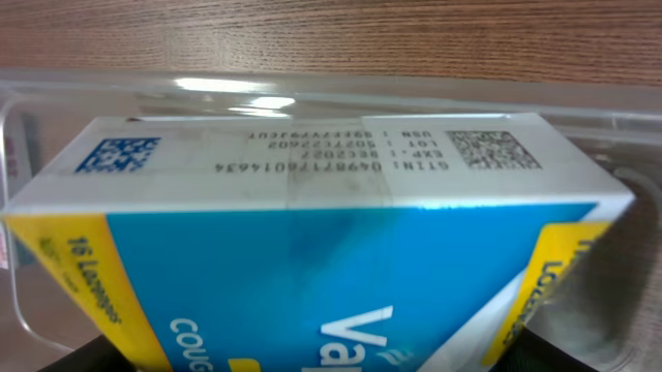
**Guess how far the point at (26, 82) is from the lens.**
9.3 inches.

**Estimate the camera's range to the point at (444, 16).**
6.0 inches.

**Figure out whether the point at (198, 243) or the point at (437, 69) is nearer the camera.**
The point at (198, 243).

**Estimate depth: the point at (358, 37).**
6.5 inches.

